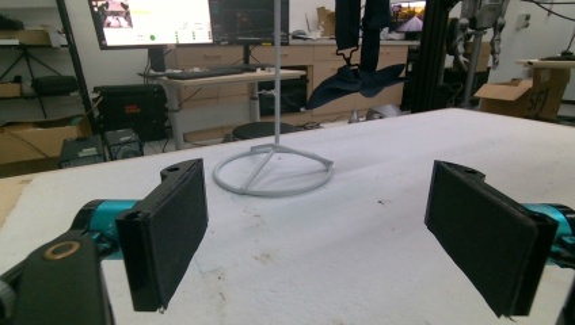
Q1. Verify: point (193, 48) has smaller depth from the camera than point (305, 81). Reply YES or NO.
A1. YES

Q2. How far is point (136, 172) located from point (210, 274)? Round it. Write numbers in words.
A2. Twenty-four centimetres

Q3. Estimate depth: point (44, 79). Round it. Write numbers in words.
A3. Two hundred thirty-four centimetres

Q4. Which is the closer of the two, point (136, 172) or point (236, 207)?
A4. Point (236, 207)

Q5. Is the distance from the camera to point (129, 107) smaller than the distance from the camera to point (210, 274)? Reply YES or NO.
A5. NO

